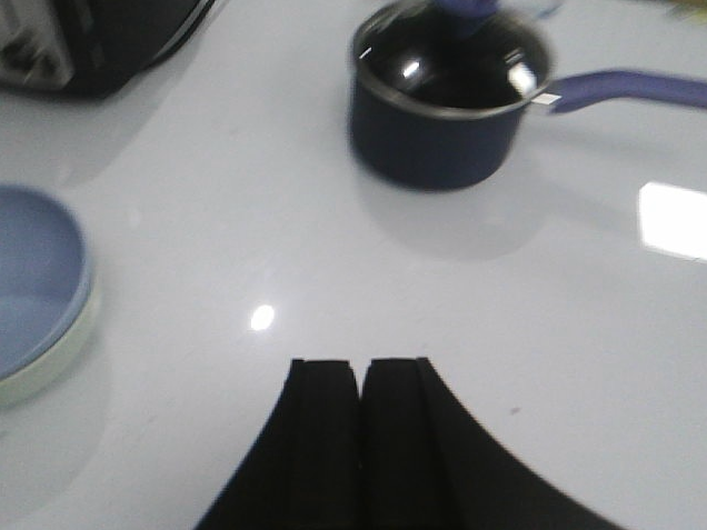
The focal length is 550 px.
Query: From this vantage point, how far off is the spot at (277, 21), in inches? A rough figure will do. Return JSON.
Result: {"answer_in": 27}
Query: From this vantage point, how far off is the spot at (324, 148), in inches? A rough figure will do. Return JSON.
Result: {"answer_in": 21}
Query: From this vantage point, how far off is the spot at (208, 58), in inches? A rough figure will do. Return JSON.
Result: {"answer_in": 24}
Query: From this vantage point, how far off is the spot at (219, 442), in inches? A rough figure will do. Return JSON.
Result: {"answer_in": 14}
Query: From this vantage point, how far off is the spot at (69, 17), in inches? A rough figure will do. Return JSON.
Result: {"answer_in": 18}
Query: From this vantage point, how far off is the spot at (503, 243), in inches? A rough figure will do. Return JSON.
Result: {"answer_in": 19}
